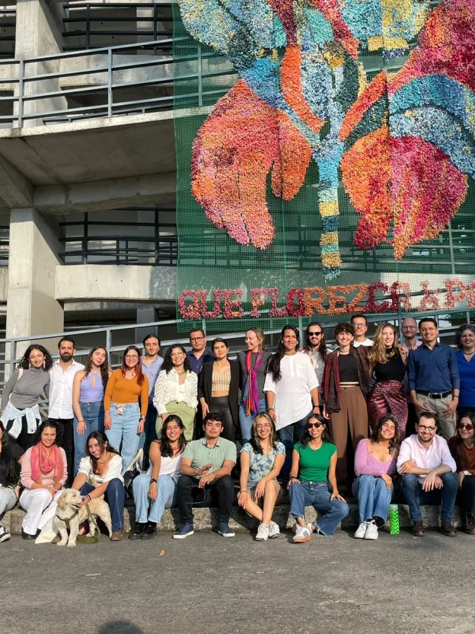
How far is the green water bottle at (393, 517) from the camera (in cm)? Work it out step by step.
Edges: (392, 504), (394, 535)
True size ≈ 25.1 cm
Apparent size = √((394 - 392)² + (535 - 504)²) = 31 px
Focal length ≈ 700 px
Distance from the camera = focal length · true size / apparent size = 700 · 25.1 / 31 = 566.8 cm
